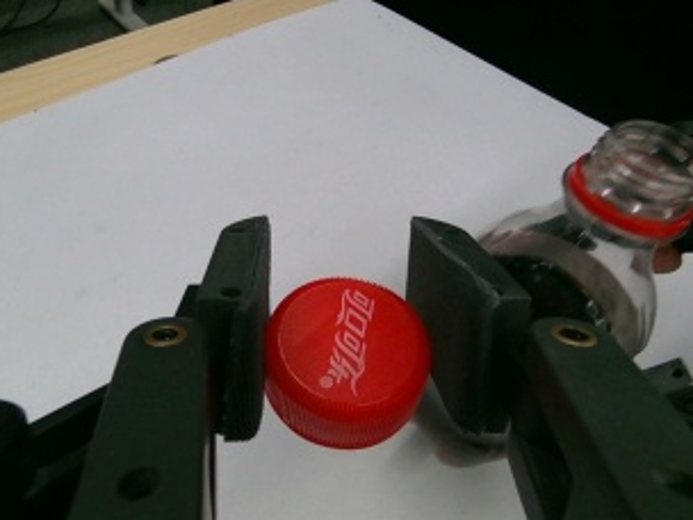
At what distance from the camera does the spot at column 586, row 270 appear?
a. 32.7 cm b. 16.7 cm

b

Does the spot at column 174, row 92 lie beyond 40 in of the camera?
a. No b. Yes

a

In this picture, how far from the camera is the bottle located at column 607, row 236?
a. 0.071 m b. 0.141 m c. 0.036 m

b

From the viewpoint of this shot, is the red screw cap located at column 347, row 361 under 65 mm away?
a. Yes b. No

b

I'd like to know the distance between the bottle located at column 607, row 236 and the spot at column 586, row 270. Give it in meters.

0.028 m.

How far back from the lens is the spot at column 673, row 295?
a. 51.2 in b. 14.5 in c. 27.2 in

b

